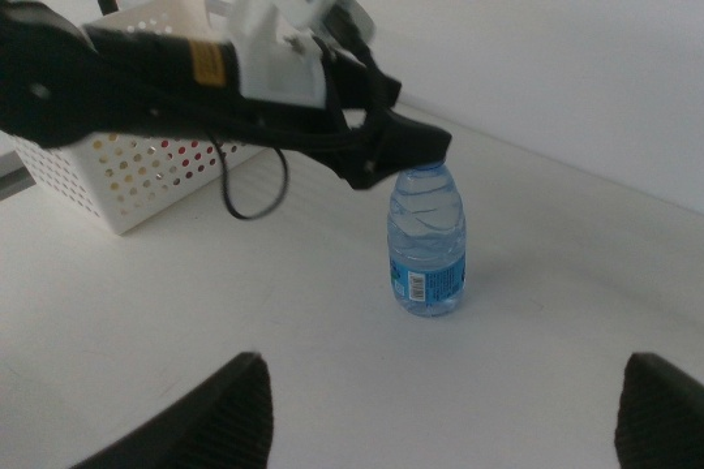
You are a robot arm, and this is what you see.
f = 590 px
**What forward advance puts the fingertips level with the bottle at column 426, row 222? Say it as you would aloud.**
thirty-two centimetres

